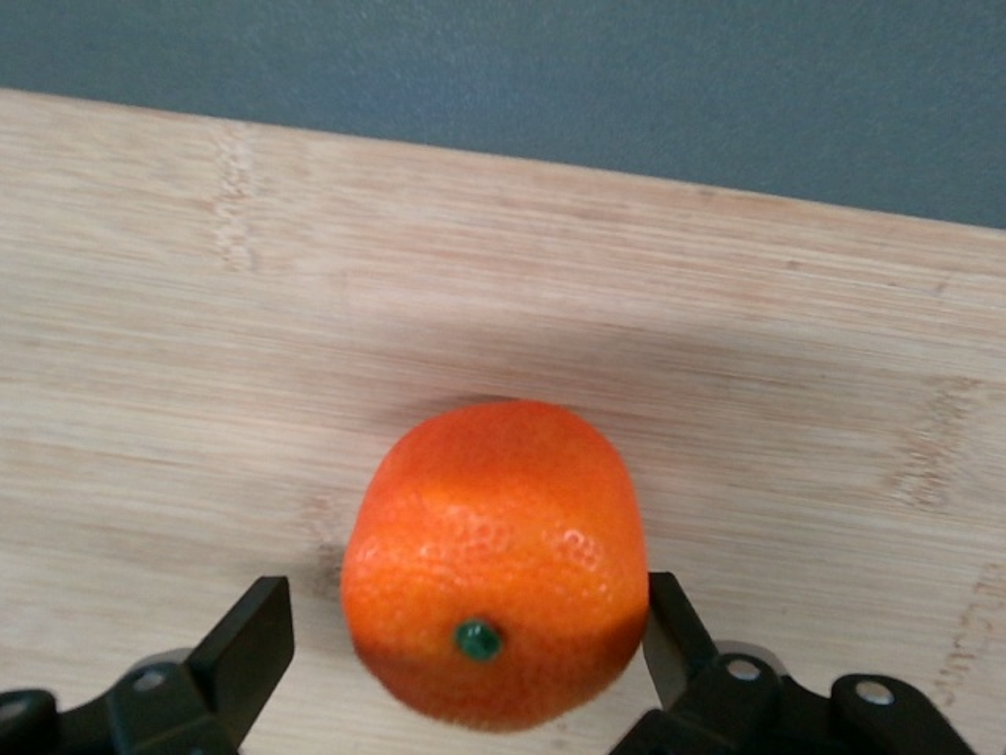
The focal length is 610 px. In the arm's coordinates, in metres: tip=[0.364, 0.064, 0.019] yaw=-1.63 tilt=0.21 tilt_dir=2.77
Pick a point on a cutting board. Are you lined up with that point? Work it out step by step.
Cutting board: pixel (239, 302)
Where the gripper would land: (469, 614)
Error right in the image ≈ -0.057 m
Error up in the image ≈ 0.084 m
Image right, in the arm's axes = (cos(yaw), sin(yaw)) = (cos(-1.63), sin(-1.63)) = (-0.059, -0.998)
Image up, in the arm's axes = (-sin(yaw), cos(yaw)) = (0.998, -0.059)
Move = error right × image right + error up × image up = -0.057 × (-0.059, -0.998) + 0.084 × (0.998, -0.059) = (0.087, 0.052) m
Goal = tip + move = (0.364, 0.064) + (0.087, 0.052) = (0.451, 0.116) m
Length of the move = √(0.087² + 0.052²) = 0.101 m
Lined up (within 0.02 m)? 0.101 ≥ 0.02, so no
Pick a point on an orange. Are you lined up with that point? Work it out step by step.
Orange: pixel (494, 565)
Where the gripper would land: (469, 614)
Error right in the image ≈ 0.011 m
Error up in the image ≈ 0.043 m
Image right, in the arm's axes = (cos(yaw), sin(yaw)) = (cos(-1.63), sin(-1.63)) = (-0.059, -0.998)
Image up, in the arm's axes = (-sin(yaw), cos(yaw)) = (0.998, -0.059)
Move = error right × image right + error up × image up = 0.011 × (-0.059, -0.998) + 0.043 × (0.998, -0.059) = (0.042, -0.014) m
Goal = tip + move = (0.364, 0.064) + (0.042, -0.014) = (0.406, 0.050) m
Length of the move = √(0.042² + (-0.014)²) = 0.044 m
Lined up (within 0.02 m)? 0.044 ≥ 0.02, so no
